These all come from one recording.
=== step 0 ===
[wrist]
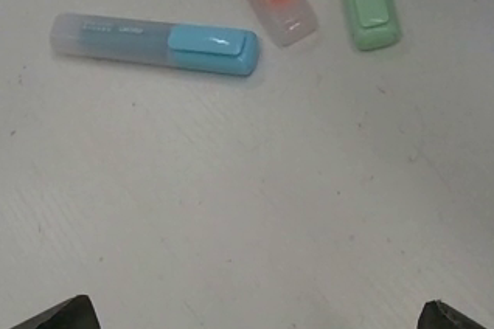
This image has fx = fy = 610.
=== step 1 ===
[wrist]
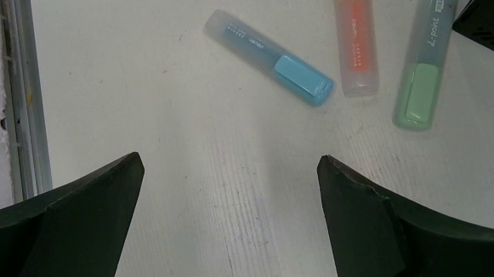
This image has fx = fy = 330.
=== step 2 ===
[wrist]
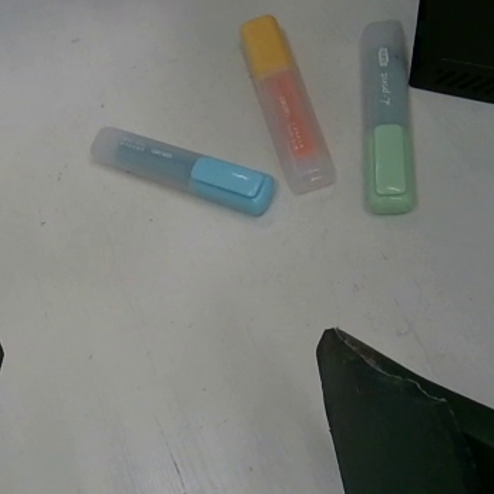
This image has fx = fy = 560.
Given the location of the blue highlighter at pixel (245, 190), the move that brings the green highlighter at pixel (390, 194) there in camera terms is 71mm to the left, 5mm up and 22mm forward.
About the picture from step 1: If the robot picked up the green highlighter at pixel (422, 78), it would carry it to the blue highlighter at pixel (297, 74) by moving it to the left in the frame.
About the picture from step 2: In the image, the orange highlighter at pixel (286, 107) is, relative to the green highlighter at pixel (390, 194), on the left.
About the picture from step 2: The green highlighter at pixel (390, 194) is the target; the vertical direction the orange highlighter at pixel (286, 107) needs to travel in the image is down.
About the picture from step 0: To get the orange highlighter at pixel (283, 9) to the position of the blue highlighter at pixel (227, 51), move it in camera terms 29mm to the left, 24mm down and 5mm back.
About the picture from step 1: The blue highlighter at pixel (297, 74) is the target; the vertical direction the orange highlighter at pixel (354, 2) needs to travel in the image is down.
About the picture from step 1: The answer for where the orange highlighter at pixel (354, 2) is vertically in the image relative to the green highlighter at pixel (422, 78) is up.
